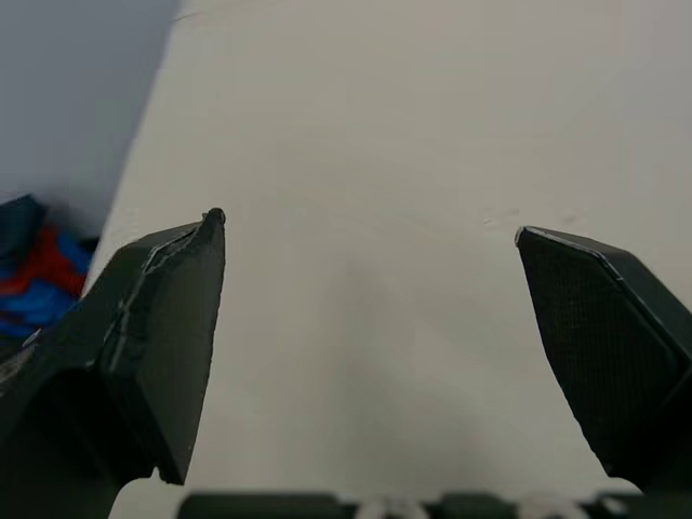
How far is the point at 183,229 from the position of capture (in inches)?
3.30

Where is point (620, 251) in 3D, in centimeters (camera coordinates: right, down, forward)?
(4.7, -0.1, 7.2)

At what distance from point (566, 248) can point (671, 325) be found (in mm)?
25

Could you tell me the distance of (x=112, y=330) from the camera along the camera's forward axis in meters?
0.056

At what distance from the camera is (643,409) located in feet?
0.199

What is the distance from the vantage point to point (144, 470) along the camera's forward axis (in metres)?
0.063

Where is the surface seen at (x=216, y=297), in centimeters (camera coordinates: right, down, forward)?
(-2.8, 0.8, 9.1)

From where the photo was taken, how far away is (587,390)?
0.240 feet

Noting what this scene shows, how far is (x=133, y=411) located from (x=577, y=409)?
0.074 m

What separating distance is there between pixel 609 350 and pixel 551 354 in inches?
0.74

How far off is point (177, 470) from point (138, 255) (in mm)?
34

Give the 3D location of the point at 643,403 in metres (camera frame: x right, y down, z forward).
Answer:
(0.043, 0.021, 0.061)

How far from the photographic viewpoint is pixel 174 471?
2.56 inches

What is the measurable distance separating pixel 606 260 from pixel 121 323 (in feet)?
0.245

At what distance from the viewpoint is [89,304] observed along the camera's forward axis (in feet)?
0.195

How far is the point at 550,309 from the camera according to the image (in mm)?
85

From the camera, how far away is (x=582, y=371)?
74mm
